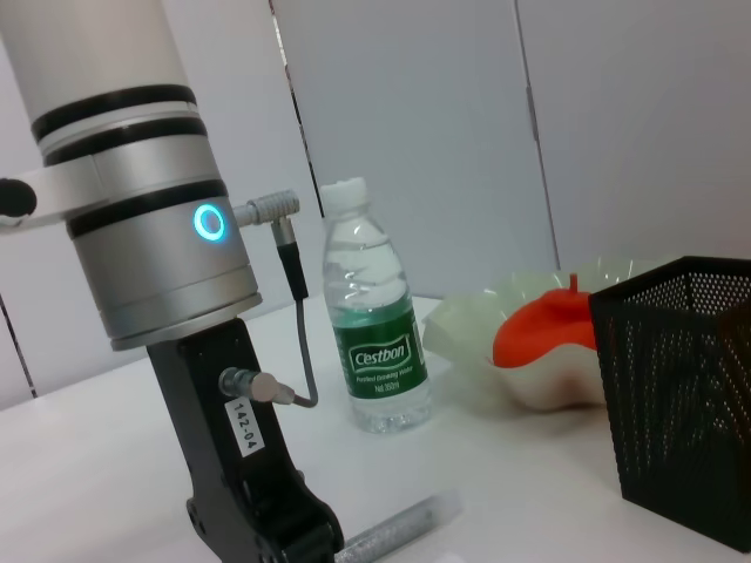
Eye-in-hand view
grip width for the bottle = 59 millimetres
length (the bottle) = 178 millimetres
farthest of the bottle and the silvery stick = the bottle
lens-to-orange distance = 479 millimetres
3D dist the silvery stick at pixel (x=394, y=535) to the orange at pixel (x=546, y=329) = 182 millimetres
